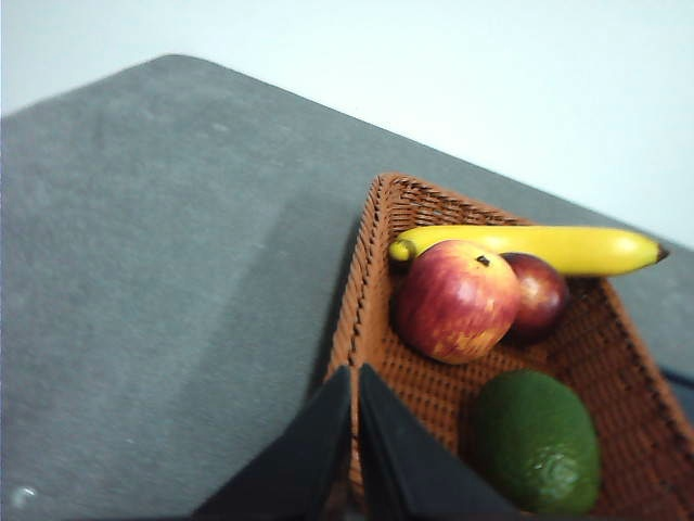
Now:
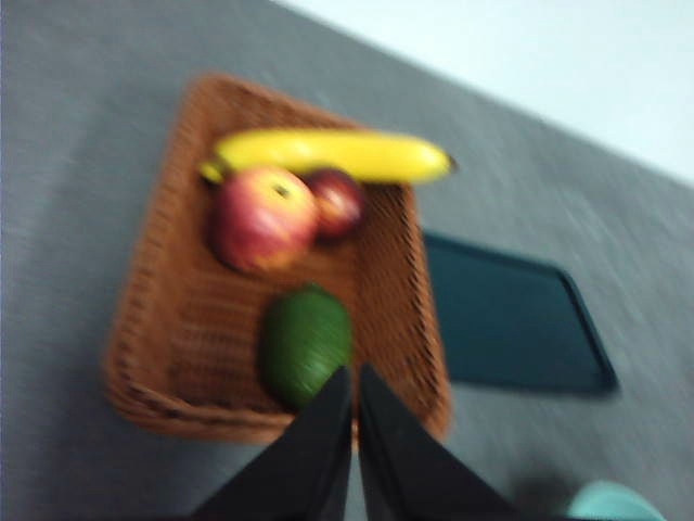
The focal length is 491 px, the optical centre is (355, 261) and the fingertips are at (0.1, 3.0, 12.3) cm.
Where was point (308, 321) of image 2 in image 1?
[545, 403]
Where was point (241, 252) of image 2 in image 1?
[438, 327]
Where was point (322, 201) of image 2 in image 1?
[520, 282]
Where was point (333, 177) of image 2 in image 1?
[529, 260]
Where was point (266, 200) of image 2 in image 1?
[469, 266]
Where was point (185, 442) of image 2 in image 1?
out of view
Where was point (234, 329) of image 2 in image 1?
[432, 424]
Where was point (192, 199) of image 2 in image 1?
[381, 276]
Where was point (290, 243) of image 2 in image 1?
[495, 318]
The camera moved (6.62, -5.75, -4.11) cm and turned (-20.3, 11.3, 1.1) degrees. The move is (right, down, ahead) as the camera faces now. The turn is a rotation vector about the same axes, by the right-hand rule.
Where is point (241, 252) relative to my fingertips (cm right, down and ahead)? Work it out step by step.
In image 1: (438, 327)
Lens distortion: small
Without the rotation = (438, 327) rotated by (20.3, -11.3, -1.1) degrees = (339, 150)
Parallax in y = 150 - 252 = -102 px
Pixels from centre = 150 - 261 = -111 px
Depth = (focal length × move down - pixels from centre × move ahead) / parallax = (491 × (-5.75) - (-111) × (-4.11)) / (-102) = (-2823.25 - 456.21) / (-102) = -3279.46 / (-102) = 32.2 cm
Right of the camera = (x - centre x) × depth / focal length = (241 - 355) × 32.2 / 491 = -7.5 cm
Down from the camera = (y - centre y) × depth / focal length = (252 - 261) × 32.2 / 491 = -0.6 cm
From the fingertips = (right, down, depth) - fingertips = (-7.5, -0.6, 32.2) - (0.1, 3.0, 12.3) = (-7.6, -3.6, 19.9) cm
Between the fingers? no
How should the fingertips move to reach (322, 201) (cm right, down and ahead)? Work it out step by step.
In image 1: (520, 282)
Lens distortion: small
Without the rotation = (520, 282) rotated by (20.3, -11.3, -1.1) degrees = (421, 103)
Parallax in x = 421 - 322 = 99 px
Pixels from centre = 421 - 355 = 66 px
Depth = (focal length × move right - pixels from centre × move ahead) / parallax = (491 × 6.62 - 66 × (-4.11)) / 99 = (3250.42 - (-271.26)) / 99 = 3521.68 / 99 = 35.6 cm
Right of the camera = (x - centre x) × depth / focal length = (322 - 355) × 35.6 / 491 = -2.4 cm
Down from the camera = (y - centre y) × depth / focal length = (201 - 261) × 35.6 / 491 = -4.4 cm
From the fingertips = (right, down, depth) - fingertips = (-2.4, -4.4, 35.6) - (0.1, 3.0, 12.3) = (-2.5, -7.4, 23.3) cm
Between the fingers? no
